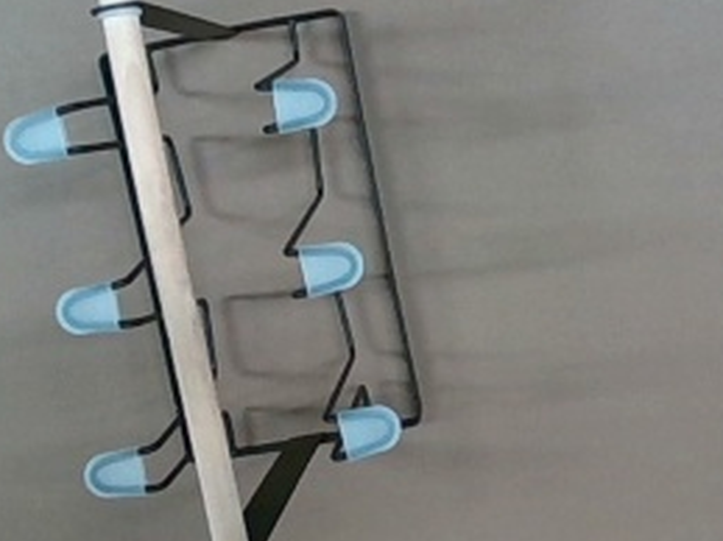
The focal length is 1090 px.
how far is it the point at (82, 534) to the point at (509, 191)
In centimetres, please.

30.9 cm

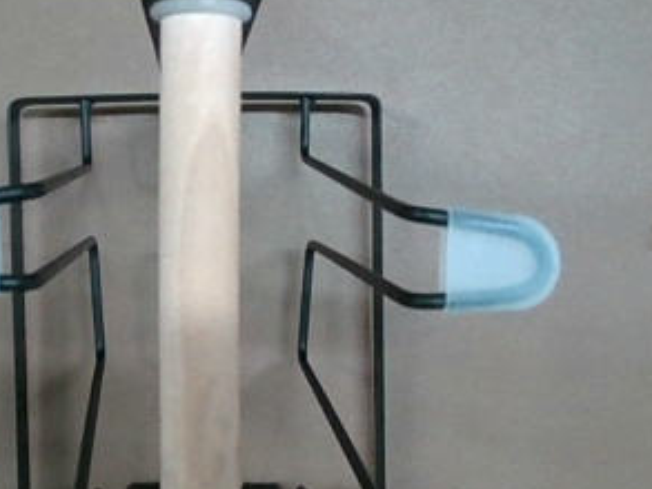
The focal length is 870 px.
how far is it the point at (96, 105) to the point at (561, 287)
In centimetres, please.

18.7 cm

